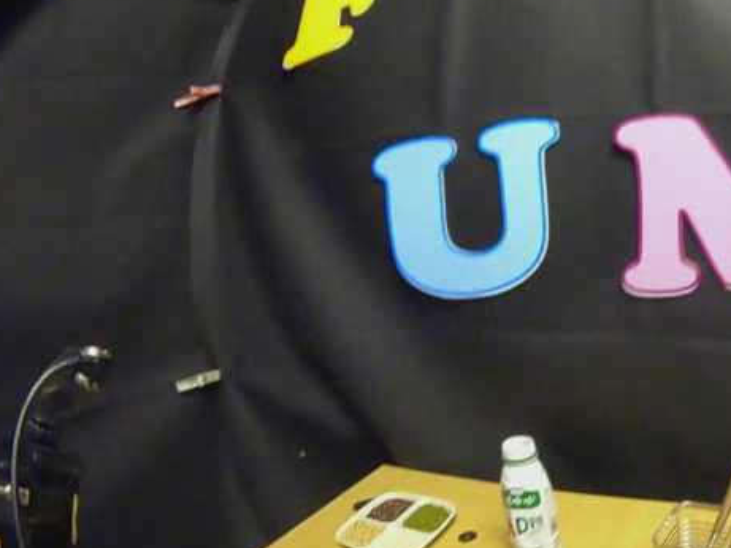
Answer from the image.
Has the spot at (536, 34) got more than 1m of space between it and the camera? No.
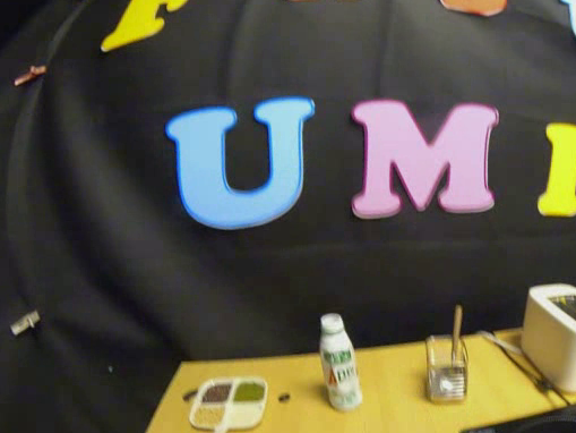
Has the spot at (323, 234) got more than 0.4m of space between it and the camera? Yes.
